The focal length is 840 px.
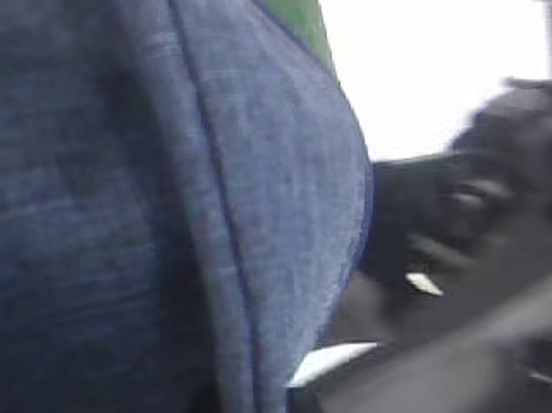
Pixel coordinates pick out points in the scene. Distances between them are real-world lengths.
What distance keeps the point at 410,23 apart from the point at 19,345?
302 mm

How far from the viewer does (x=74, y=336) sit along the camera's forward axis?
0.360 ft

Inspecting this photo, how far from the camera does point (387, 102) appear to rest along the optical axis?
0.37m

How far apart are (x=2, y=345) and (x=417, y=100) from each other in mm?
295

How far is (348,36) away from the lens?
1.180ft

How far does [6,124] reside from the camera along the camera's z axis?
106 mm

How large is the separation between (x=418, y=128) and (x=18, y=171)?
0.29 metres

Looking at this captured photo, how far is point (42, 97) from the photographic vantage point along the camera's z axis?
0.352ft

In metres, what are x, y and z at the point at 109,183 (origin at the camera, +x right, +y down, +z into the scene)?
(-0.021, -0.003, 0.107)

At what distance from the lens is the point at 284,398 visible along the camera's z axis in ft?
0.35

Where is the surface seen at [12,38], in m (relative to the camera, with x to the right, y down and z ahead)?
(-0.033, -0.021, 0.107)

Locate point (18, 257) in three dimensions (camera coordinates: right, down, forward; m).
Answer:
(-0.033, 0.006, 0.107)

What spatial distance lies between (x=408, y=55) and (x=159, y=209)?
0.29m

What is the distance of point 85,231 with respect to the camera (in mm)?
107

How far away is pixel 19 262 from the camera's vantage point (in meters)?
0.11

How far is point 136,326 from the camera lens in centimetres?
11.0
